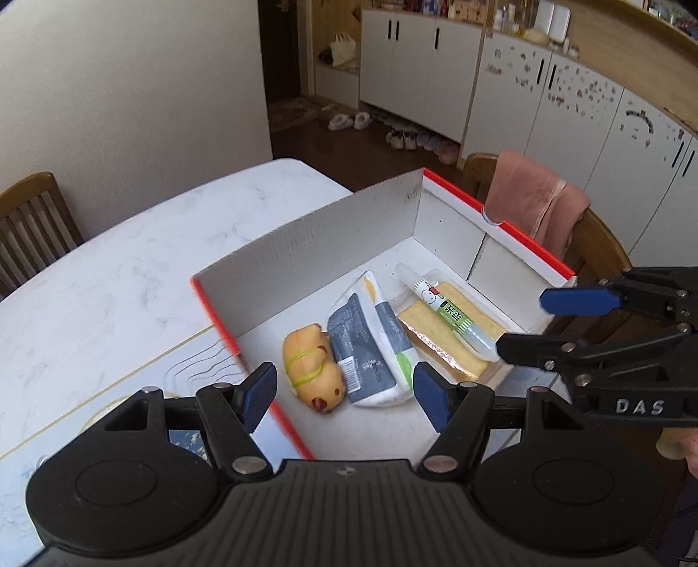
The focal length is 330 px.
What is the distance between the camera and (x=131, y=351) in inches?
12.60

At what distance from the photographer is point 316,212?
301 millimetres

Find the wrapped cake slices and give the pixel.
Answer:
[441, 344]

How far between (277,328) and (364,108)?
258.3 centimetres

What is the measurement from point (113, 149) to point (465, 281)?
45.98 inches

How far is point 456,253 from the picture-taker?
0.383 meters

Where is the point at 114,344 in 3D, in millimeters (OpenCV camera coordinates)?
(-284, 66, 324)

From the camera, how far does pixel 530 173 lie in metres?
0.522

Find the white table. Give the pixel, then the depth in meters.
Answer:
[109, 271], 0.397 meters

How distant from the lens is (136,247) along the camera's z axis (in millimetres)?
426

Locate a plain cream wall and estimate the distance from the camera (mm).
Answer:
(130, 87), 751 mm

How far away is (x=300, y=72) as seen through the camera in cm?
258.9

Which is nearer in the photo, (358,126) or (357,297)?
(357,297)

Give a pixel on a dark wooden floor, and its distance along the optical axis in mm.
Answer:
(349, 148), 2151 mm

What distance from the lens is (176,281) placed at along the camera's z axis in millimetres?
387

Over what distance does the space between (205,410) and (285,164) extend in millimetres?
552

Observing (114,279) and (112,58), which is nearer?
(114,279)

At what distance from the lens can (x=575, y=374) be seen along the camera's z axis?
112 millimetres

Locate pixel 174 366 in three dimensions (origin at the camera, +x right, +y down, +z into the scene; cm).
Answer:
(-18.6, 8.2, 31.3)

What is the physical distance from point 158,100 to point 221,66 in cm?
26.3

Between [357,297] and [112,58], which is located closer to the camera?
[357,297]
